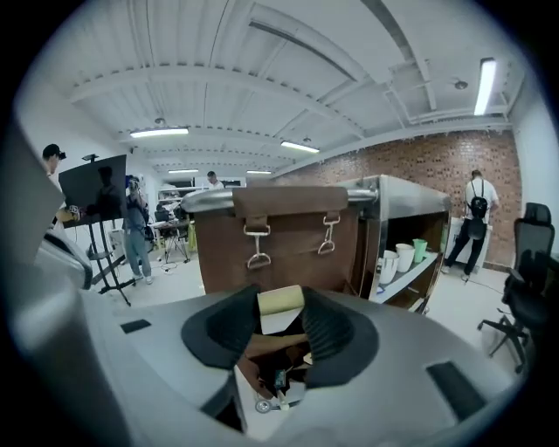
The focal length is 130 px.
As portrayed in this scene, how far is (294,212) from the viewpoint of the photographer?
159 mm

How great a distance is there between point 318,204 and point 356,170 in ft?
12.249

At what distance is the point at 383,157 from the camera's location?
7.876 feet

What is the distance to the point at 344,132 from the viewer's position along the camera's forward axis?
9.174 feet

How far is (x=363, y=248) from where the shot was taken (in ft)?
0.773

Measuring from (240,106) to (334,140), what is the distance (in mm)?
2629

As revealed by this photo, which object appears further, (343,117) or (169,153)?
(169,153)

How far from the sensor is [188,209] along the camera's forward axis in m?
0.159

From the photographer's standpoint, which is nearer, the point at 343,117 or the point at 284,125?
the point at 343,117

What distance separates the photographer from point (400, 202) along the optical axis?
0.710ft

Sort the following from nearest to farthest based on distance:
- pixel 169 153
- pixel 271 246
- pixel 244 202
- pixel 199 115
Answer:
pixel 244 202, pixel 271 246, pixel 199 115, pixel 169 153

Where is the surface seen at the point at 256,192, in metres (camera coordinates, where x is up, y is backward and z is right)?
(0.033, -0.146, -0.028)

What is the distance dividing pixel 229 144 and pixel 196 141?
3.185 ft

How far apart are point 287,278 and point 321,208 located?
11.9 cm

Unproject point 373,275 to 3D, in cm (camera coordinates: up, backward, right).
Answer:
(-10.9, -22.4, 18.8)

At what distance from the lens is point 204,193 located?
14.8 cm

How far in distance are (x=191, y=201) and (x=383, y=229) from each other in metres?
0.316

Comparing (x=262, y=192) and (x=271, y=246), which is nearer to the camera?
(x=262, y=192)

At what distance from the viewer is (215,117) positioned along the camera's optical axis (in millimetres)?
2170

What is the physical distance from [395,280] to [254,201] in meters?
0.495

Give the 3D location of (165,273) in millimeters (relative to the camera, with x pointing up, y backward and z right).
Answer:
(-873, -1700, -1928)

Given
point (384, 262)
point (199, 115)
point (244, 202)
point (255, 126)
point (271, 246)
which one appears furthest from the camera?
point (255, 126)

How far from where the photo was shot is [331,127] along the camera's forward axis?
263.5 centimetres
